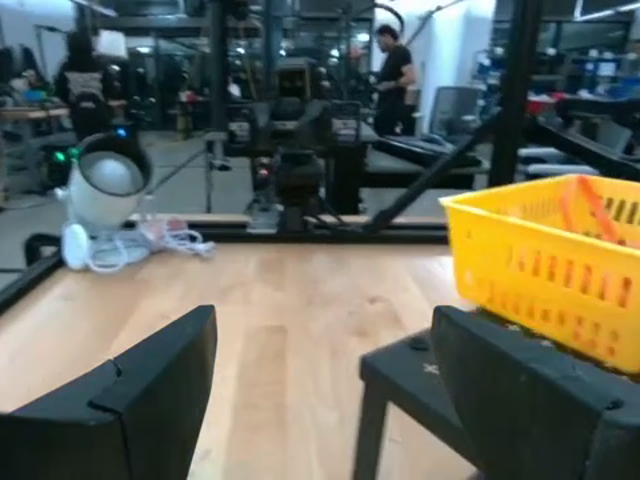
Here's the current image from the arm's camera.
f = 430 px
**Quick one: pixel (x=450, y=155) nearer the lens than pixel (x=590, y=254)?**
nope

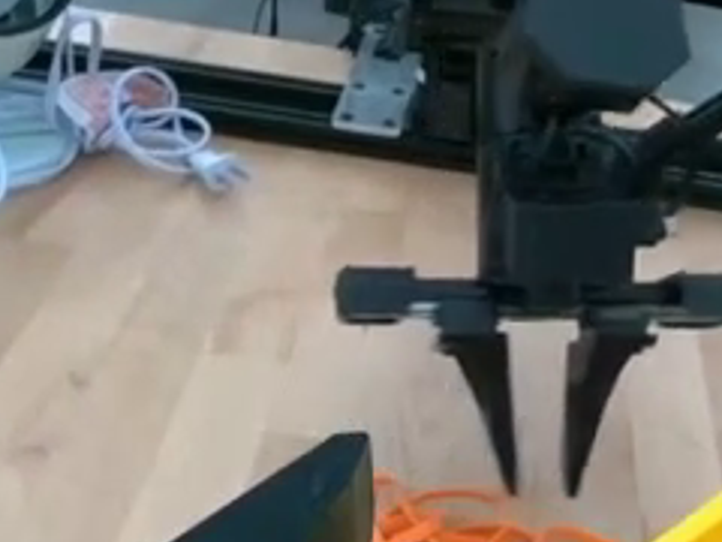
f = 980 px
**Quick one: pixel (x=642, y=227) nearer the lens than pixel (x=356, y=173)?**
yep

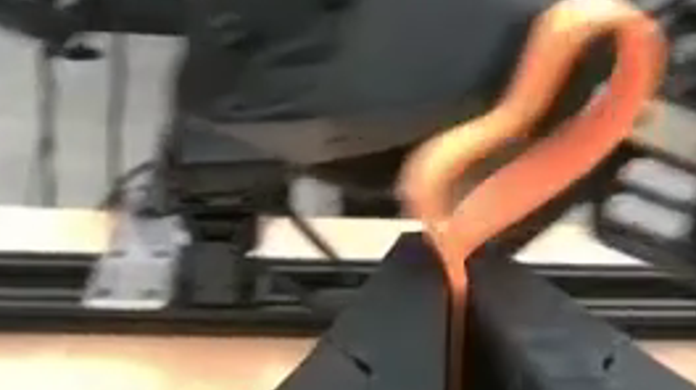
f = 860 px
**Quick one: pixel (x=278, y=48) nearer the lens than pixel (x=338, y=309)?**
yep

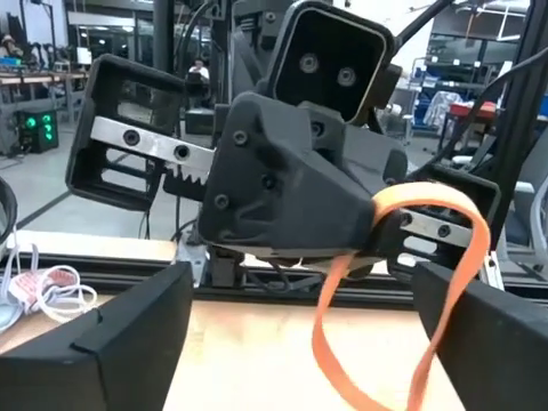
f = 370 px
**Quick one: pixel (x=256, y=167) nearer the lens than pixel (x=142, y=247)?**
yep

